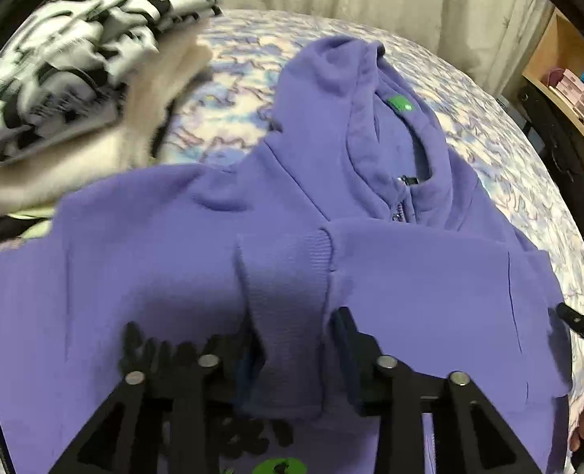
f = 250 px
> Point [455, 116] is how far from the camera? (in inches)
About 13.5 inches.
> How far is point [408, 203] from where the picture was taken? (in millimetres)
About 180 millimetres.
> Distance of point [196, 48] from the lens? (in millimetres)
About 210 millimetres.
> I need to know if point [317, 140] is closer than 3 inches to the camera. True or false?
False.
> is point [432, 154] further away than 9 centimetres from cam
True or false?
True.
